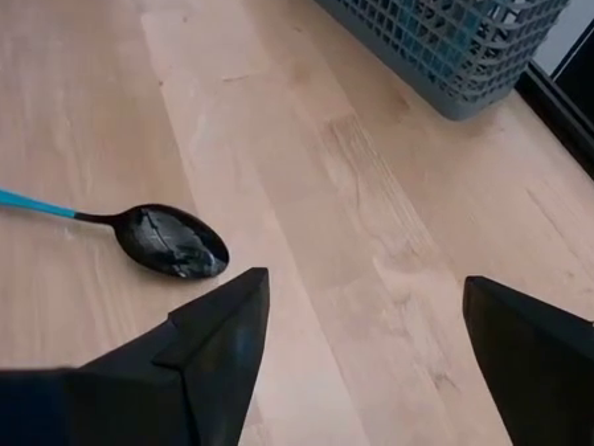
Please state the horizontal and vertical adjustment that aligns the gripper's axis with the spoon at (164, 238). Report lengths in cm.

10.6cm to the left / 4.6cm down

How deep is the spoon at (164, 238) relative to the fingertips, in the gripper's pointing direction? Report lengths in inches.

5.0in

